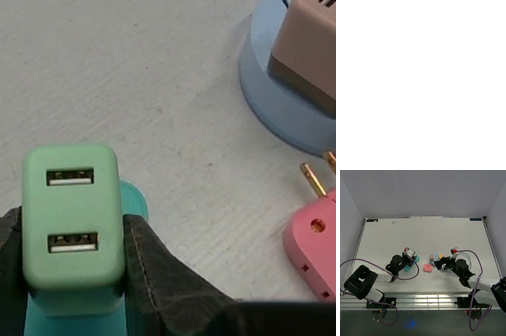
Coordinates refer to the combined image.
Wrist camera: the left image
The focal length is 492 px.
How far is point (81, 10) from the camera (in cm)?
28.5
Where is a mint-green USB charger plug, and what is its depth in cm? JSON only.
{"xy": [70, 223], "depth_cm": 12.2}
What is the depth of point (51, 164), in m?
0.130
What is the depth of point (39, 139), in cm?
25.0
